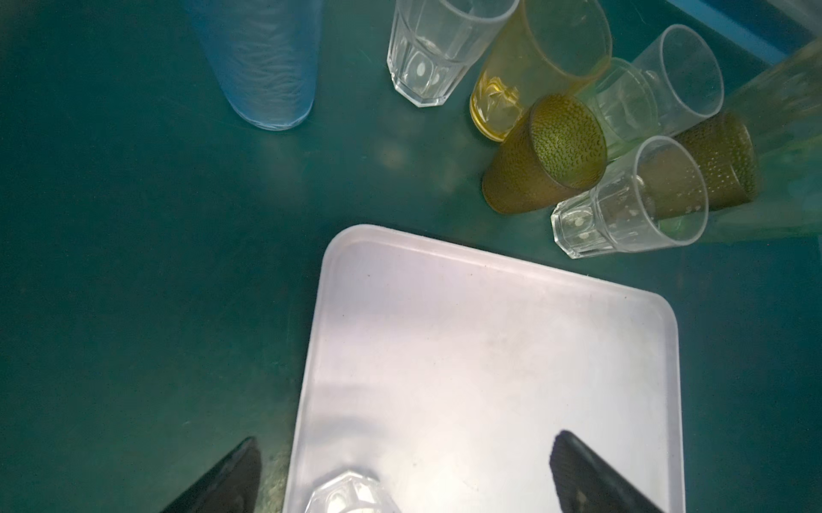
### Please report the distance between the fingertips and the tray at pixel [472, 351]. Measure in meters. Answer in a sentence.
The Euclidean distance from the gripper fingertips to the tray at pixel [472, 351] is 0.164 meters.

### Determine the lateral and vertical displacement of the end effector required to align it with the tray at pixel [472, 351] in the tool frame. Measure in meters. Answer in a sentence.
It's 0.059 meters to the right and 0.074 meters down in the gripper's frame.

